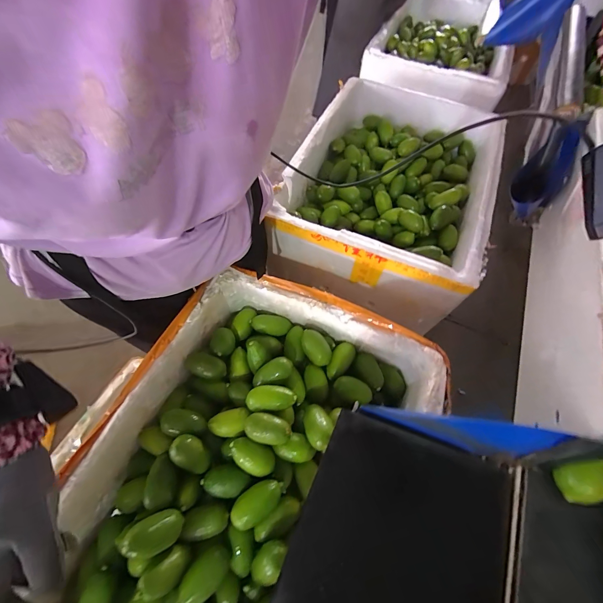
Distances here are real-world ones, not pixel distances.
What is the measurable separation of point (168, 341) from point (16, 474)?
24.4cm

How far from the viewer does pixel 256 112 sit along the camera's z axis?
19.6cm

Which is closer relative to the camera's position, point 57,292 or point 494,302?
point 57,292

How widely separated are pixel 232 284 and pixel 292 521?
15.06 inches

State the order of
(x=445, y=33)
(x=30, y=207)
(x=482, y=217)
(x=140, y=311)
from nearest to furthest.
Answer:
1. (x=30, y=207)
2. (x=140, y=311)
3. (x=482, y=217)
4. (x=445, y=33)

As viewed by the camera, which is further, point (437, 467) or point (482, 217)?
point (482, 217)

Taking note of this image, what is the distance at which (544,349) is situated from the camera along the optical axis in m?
0.330

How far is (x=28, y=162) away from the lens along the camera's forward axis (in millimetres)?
156

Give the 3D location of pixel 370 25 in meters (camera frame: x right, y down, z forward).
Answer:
(0.219, -0.880, 0.950)

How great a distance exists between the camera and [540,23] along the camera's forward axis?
32.15 inches

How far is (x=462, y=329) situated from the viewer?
4.160 feet

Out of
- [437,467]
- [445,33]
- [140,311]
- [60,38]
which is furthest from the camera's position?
[445,33]

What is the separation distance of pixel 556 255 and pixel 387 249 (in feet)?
0.816

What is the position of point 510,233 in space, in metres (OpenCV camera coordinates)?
(0.818, -0.265, 1.164)

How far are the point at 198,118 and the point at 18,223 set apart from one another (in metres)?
0.121

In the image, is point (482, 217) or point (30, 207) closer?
point (30, 207)

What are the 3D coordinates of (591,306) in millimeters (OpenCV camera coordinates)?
(244, 4, 251)

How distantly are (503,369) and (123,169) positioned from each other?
1.338 m

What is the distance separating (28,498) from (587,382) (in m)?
0.461

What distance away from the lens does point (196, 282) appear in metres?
0.407

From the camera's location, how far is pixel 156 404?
490mm

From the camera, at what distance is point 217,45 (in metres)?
0.159

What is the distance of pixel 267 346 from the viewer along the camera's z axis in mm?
547
